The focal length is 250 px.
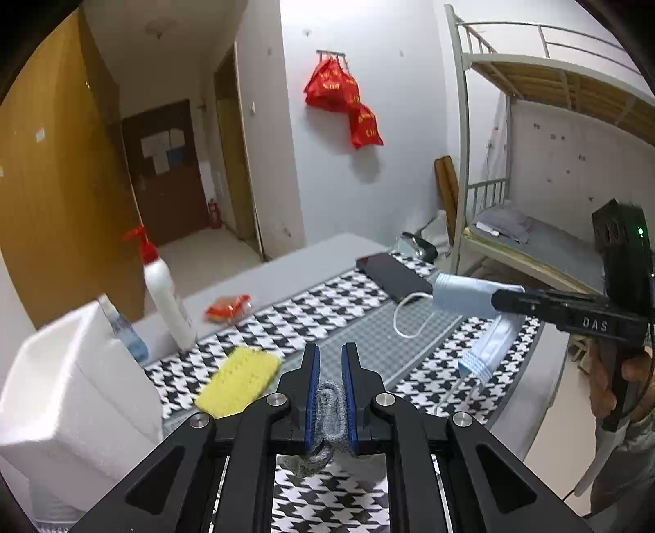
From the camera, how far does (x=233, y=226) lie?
2.96 m

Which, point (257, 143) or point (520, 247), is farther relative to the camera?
point (257, 143)

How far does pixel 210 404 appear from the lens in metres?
0.25

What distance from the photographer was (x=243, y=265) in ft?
7.52

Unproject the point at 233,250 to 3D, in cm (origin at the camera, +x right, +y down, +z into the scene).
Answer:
(-105.9, -38.2, 262.7)

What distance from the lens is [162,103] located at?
2211mm

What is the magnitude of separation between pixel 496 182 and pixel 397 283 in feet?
5.38

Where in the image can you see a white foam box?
(74, 386)

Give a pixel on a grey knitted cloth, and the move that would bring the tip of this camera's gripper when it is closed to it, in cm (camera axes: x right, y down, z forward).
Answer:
(330, 404), offset (0.1, 1.4, -3.6)

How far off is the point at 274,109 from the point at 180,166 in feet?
8.29

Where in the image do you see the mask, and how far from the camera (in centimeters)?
(463, 293), 20.2 centimeters

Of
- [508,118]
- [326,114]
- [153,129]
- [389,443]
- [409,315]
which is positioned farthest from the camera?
[153,129]

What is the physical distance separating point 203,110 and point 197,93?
41.9 centimetres

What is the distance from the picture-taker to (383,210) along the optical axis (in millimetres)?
1757

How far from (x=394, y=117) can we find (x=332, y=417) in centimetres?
189.7

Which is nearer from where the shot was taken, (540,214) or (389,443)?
(389,443)

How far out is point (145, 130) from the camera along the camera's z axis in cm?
226.6

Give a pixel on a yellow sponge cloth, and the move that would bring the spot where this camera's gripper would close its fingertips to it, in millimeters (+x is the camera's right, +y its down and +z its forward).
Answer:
[240,379], offset (-109, 81, 149)

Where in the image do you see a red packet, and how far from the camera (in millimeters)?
(227, 308), 393 millimeters

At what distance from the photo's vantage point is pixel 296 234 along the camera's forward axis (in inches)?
61.44

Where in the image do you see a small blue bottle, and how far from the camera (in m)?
[127, 332], 0.304 m

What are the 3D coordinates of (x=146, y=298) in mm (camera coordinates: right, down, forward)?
(-1761, 123, 1957)

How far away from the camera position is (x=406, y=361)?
11.88 inches
